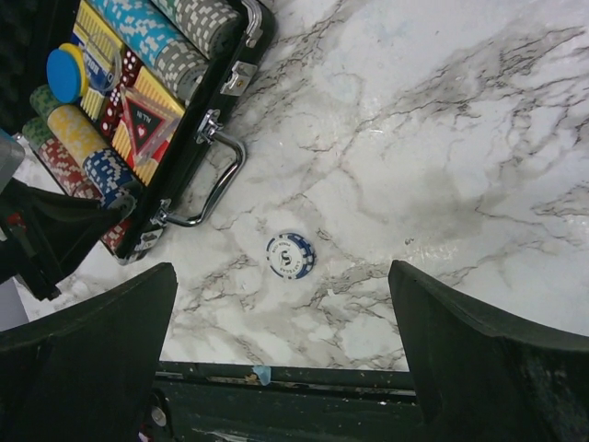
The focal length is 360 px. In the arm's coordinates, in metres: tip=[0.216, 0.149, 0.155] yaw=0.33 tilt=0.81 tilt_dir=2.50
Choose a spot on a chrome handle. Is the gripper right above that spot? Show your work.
Chrome handle: pixel (209, 131)
Spot straight below the gripper: (386, 211)
Error right in the picture ≈ -0.137 m
Error up in the picture ≈ 0.061 m
Picture right, in the arm's axes = (cos(yaw), sin(yaw)) = (cos(0.33), sin(0.33)) = (0.946, 0.324)
Picture up, in the arm's axes = (-sin(yaw), cos(yaw)) = (-0.324, 0.946)
Move = error right × picture right + error up × picture up = -0.137 × (0.946, 0.324) + 0.061 × (-0.324, 0.946) = (-0.149, 0.013) m
New position = tip + move = (0.216, 0.149) + (-0.149, 0.013) = (0.067, 0.162) m
Distance to move = √((-0.149)² + 0.013²) = 0.150 m
Lined up (within 0.02 m)? 0.150 ≥ 0.02, so no
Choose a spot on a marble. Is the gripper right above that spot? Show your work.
Marble: pixel (414, 131)
Spot straight below the gripper: (386, 211)
Error right in the picture ≈ 0.018 m
Error up in the picture ≈ 0.058 m
Picture right, in the arm's axes = (cos(yaw), sin(yaw)) = (cos(0.33), sin(0.33)) = (0.946, 0.324)
Picture up, in the arm's axes = (-sin(yaw), cos(yaw)) = (-0.324, 0.946)
Move = error right × picture right + error up × picture up = 0.018 × (0.946, 0.324) + 0.058 × (-0.324, 0.946) = (-0.002, 0.061) m
New position = tip + move = (0.216, 0.149) + (-0.002, 0.061) = (0.214, 0.210) m
Distance to move = √((-0.002)² + 0.061²) = 0.061 m
Lined up (within 0.02 m)? 0.061 ≥ 0.02, so no
